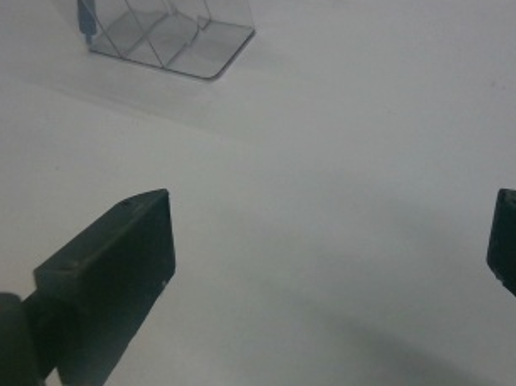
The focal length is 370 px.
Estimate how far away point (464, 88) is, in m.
0.205
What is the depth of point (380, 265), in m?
0.156
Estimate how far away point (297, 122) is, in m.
0.209
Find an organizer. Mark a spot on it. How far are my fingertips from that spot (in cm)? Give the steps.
Where the fingertips would meet: pixel (325, 204), depth ≈ 11.2 cm
Organizer: pixel (167, 24), depth ≈ 25.4 cm
Forward = object depth − fingertip depth = 25.4 − 11.2 = 14.2 cm
Right of the fingertips ≈ -9.8 cm
Down from the fingertips ≈ -11.7 cm
Total distance = √(forward² + right² + down²) = √(14.2² + (-9.8)² + (-11.7)²) = 20.8 cm
